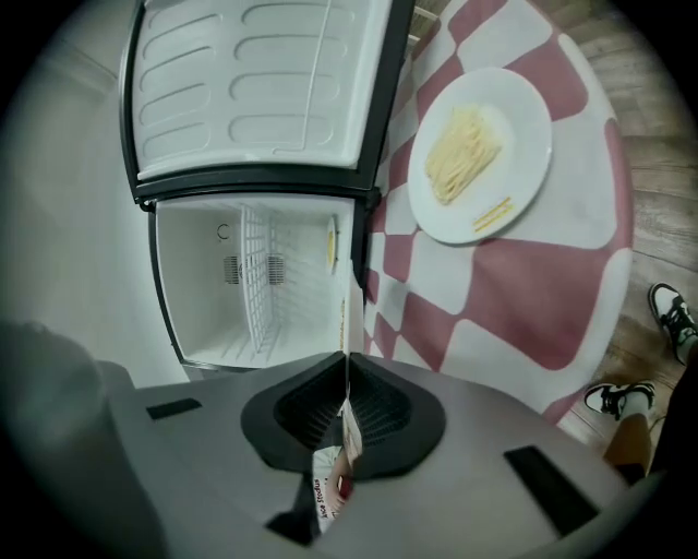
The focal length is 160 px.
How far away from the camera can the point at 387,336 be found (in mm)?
257

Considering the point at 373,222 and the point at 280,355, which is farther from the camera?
the point at 280,355

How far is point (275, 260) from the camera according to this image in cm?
49.1

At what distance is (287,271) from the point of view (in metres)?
0.506

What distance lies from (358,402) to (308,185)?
10.59 inches

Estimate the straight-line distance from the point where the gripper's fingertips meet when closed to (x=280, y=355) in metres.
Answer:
0.359

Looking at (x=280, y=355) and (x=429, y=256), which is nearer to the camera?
(x=429, y=256)

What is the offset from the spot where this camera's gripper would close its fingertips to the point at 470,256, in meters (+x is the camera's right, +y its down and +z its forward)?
(0.101, -0.068, 0.005)

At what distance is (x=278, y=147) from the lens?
177 millimetres

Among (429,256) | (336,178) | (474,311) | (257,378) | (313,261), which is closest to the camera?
(257,378)

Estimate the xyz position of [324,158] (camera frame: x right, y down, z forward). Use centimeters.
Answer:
(-3.1, -14.6, 18.0)

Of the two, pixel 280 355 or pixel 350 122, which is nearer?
pixel 350 122

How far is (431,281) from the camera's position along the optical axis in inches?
6.25

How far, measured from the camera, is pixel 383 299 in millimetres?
280

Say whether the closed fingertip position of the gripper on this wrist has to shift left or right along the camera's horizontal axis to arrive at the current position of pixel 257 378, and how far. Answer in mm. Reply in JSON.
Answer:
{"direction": "left", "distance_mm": 37}

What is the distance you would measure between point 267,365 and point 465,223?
45.0 cm

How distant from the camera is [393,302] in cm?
24.4

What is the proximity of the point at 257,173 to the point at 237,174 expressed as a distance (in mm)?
33

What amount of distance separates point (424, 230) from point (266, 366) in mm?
422

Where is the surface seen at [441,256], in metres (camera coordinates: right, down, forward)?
(0.087, -0.019, 0.145)

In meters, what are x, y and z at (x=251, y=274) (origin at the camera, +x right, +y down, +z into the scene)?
(-0.233, -0.002, 0.357)

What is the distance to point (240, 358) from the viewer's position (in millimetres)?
343

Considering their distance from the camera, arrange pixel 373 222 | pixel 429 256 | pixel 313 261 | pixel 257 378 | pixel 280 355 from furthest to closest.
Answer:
pixel 313 261 → pixel 280 355 → pixel 373 222 → pixel 429 256 → pixel 257 378

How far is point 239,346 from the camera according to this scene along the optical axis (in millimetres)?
380

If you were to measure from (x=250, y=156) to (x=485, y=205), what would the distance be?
26.8 cm

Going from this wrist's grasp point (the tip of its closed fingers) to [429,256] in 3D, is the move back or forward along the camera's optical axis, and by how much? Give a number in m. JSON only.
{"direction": "forward", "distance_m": 0.057}

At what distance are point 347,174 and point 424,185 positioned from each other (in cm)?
12.5
